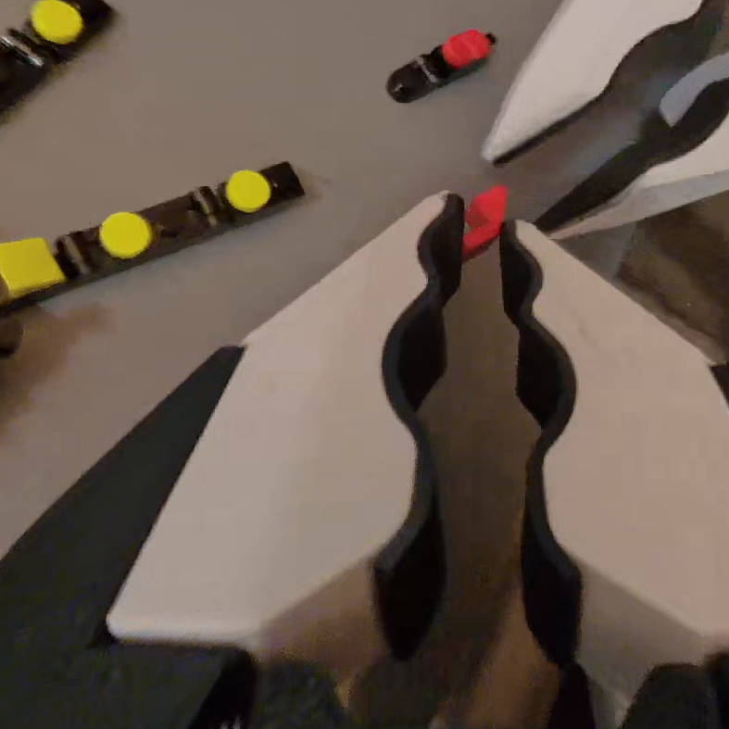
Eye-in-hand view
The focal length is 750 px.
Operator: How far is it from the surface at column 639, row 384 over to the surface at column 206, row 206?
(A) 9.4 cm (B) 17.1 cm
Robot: A
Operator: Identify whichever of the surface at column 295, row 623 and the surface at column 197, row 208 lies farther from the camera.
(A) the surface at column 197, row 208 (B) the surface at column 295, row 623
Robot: A
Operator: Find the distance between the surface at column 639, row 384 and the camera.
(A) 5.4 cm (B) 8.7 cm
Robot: B
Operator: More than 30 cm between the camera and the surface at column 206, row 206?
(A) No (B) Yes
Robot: A
